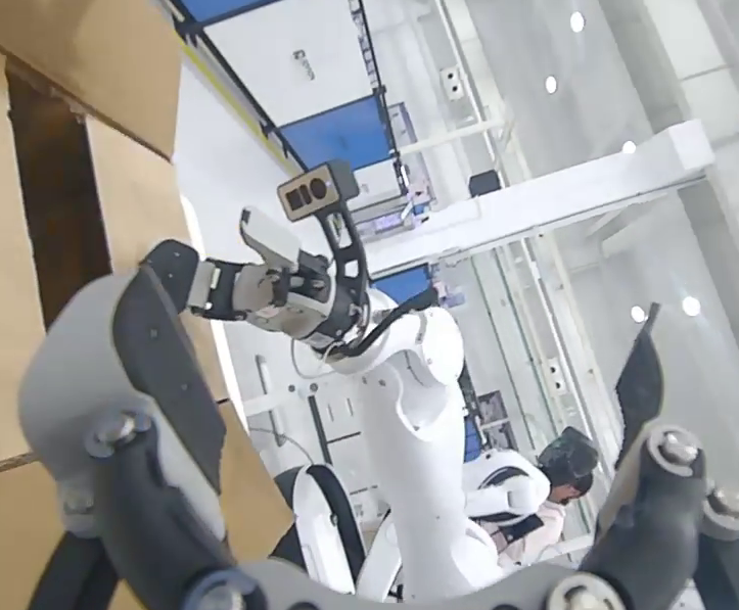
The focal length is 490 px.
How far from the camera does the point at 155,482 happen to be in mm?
78

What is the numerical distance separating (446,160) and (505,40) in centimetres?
170.7

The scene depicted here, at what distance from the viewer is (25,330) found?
256mm

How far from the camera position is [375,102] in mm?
4353

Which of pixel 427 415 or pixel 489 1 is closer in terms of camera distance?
pixel 427 415

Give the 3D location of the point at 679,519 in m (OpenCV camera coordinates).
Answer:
(0.046, 0.032, 0.069)

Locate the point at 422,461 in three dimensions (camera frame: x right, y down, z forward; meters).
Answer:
(0.050, 0.147, 0.461)

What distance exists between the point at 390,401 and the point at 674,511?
1.277ft

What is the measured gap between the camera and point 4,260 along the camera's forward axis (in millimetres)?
254

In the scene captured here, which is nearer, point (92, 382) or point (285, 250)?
point (92, 382)

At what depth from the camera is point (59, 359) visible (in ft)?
0.28

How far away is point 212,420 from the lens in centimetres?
10.7

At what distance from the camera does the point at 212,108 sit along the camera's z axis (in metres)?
3.30

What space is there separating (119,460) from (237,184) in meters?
3.54

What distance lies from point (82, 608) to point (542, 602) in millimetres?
70

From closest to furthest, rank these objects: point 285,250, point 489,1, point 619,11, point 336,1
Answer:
1. point 285,250
2. point 336,1
3. point 619,11
4. point 489,1

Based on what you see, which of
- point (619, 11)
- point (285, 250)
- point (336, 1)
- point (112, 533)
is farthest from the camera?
point (619, 11)

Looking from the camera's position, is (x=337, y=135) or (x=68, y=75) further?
(x=337, y=135)

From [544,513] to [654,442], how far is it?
2246 millimetres

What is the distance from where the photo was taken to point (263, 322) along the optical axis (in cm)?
38.7

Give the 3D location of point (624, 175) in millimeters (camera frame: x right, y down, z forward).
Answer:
(2667, -1360, 4891)

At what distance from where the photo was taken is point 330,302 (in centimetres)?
38.0

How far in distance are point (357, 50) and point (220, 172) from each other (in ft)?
4.73
